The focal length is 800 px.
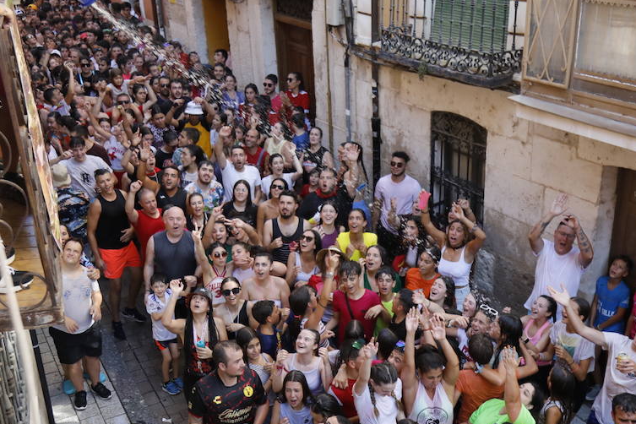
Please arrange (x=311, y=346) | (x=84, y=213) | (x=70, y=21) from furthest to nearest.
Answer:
(x=70, y=21) → (x=84, y=213) → (x=311, y=346)

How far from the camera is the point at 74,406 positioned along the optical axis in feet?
25.2

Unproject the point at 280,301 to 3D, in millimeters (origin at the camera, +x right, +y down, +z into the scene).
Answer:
(-330, 795, 7109)

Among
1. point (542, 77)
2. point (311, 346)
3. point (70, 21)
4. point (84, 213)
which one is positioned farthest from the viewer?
point (70, 21)

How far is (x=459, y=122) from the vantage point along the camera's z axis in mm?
9579

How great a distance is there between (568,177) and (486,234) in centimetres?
150

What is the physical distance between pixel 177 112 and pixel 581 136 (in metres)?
6.55

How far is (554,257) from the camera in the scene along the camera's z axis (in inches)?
291

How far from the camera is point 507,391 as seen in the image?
5.16m

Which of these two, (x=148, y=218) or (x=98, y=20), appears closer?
(x=148, y=218)

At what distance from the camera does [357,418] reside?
5.56 meters

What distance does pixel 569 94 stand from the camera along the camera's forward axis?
6911 mm

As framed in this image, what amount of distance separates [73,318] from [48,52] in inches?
383

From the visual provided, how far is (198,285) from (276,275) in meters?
0.83

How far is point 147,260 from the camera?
7714 mm

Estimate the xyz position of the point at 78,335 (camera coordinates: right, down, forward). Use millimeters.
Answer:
(-2207, 1146, 7398)

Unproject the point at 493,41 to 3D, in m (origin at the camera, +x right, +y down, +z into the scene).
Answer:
(1.85, -1.78, 8.59)

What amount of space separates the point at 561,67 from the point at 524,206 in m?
1.96

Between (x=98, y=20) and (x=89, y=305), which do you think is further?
(x=98, y=20)

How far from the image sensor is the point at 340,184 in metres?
9.25

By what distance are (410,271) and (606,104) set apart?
2.29m

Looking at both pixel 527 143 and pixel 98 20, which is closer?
pixel 527 143

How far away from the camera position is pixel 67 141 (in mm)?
10589
